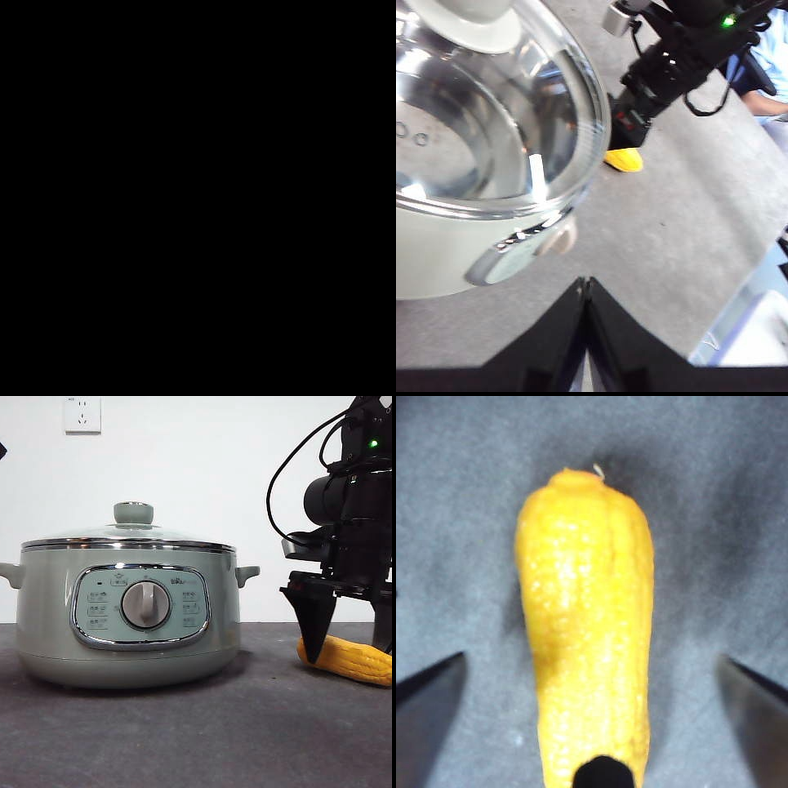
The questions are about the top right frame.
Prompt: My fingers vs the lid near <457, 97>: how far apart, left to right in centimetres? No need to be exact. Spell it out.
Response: eleven centimetres left

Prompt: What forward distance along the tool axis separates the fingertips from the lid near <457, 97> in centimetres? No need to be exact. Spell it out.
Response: twenty-five centimetres

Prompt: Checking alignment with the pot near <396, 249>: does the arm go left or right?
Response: left

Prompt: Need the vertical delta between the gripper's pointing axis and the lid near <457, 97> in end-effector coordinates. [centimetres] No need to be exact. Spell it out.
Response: four centimetres up

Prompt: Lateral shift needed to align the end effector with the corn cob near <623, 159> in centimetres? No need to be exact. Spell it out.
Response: five centimetres right

